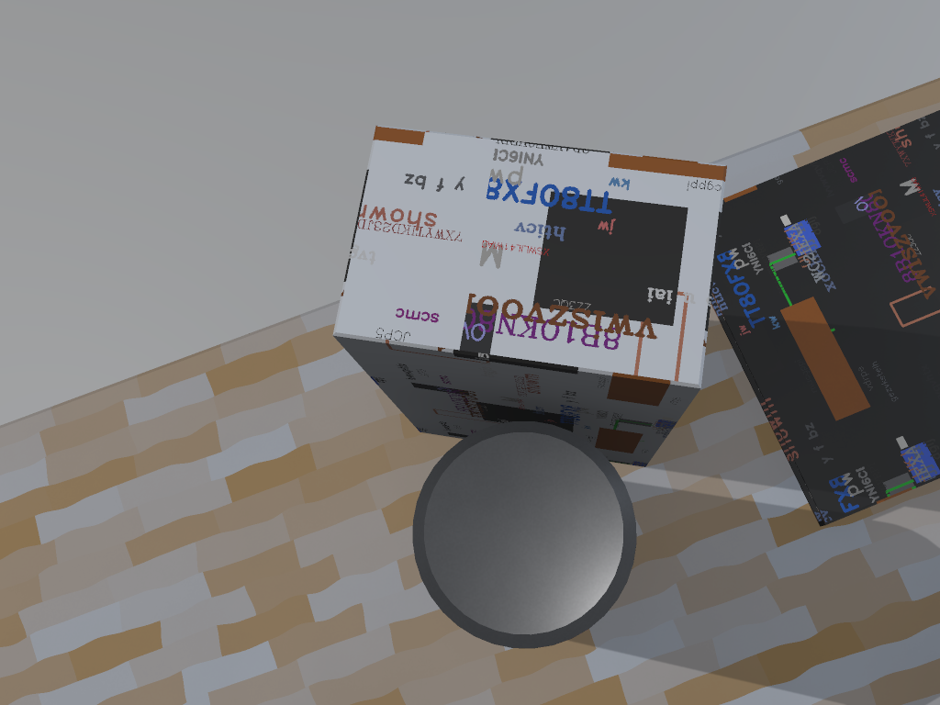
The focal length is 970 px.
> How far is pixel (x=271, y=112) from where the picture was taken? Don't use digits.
One hundred sixteen centimetres
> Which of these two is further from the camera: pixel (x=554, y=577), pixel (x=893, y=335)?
Pixel (x=893, y=335)
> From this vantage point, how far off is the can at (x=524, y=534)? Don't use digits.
Twenty-eight centimetres
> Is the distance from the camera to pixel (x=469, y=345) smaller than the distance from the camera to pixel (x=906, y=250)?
Yes
